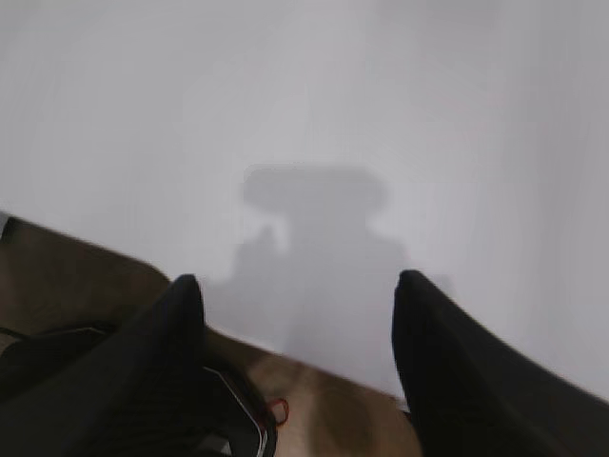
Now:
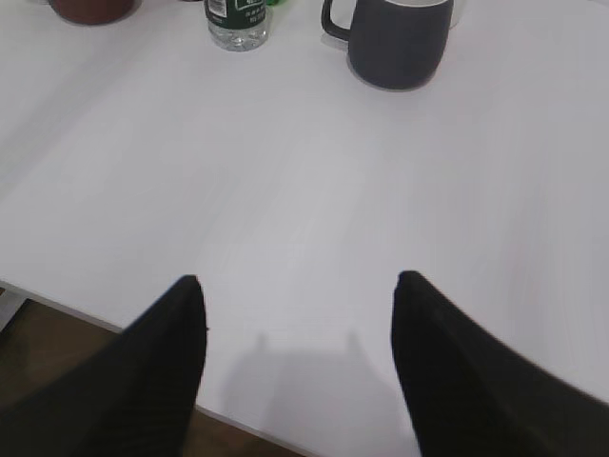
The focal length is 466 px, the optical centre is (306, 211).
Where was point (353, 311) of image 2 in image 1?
[372, 240]
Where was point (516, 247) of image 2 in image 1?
[556, 158]
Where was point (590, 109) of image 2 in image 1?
out of view
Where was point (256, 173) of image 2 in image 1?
[260, 75]
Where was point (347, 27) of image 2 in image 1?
out of view
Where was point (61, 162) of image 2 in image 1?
[34, 68]
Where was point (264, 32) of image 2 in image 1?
out of view
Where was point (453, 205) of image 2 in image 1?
[489, 108]
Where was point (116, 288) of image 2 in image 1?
[120, 222]
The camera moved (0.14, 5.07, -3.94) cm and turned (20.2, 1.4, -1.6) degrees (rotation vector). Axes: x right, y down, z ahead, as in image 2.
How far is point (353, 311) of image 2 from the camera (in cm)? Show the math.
Match in image 1: (372, 240)
Lens distortion: small
With the camera's turn undone = (372, 240) rotated by (-20.2, -1.4, 1.6) degrees = (362, 418)
Shift in y = 418 - 311 = 107 px
Pixels from centre = 418 - 211 = 207 px
Depth = (focal length * move down - pixels from centre * move ahead) / shift = (466 * 5.07 - 207 * (-3.94)) / 107 = (2362.62 - (-815.58)) / 107 = 3178.2 / 107 = 29.7 cm
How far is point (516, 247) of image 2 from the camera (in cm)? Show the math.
Match in image 1: (556, 158)
Lens distortion: small
With the camera's turn undone = (556, 158) rotated by (-20.2, -1.4, 1.6) degrees = (547, 331)
Shift in y = 331 - 247 = 84 px
Pixels from centre = 331 - 211 = 120 px
Depth = (focal length * move down - pixels from centre * move ahead) / shift = (466 * 5.07 - 120 * (-3.94)) / 84 = (2362.62 - (-472.8)) / 84 = 2835.42 / 84 = 33.8 cm
